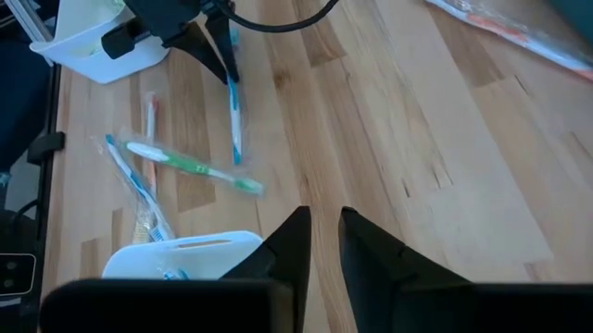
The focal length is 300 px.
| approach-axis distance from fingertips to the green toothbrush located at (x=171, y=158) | 0.22 m. |
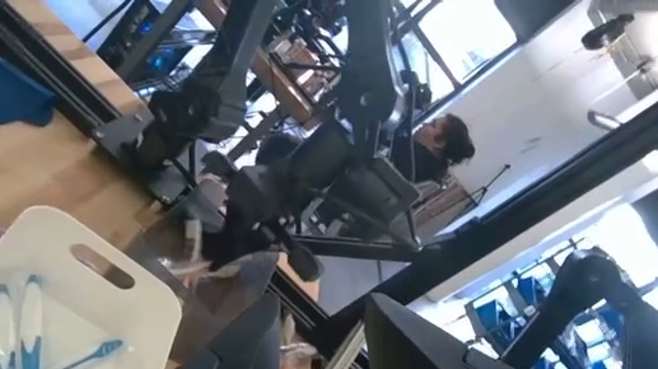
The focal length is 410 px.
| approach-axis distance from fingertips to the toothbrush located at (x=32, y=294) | 0.19 m. |
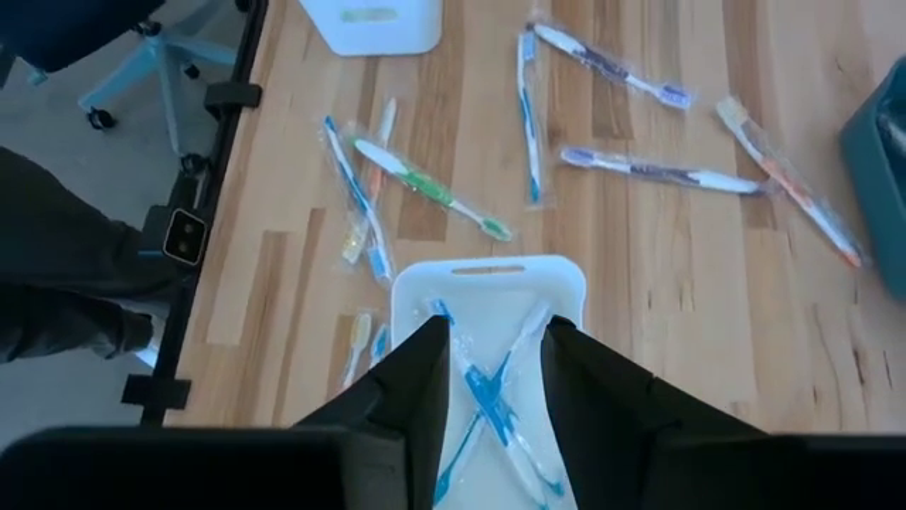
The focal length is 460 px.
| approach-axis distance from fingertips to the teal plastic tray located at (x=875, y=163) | 0.28 m. |
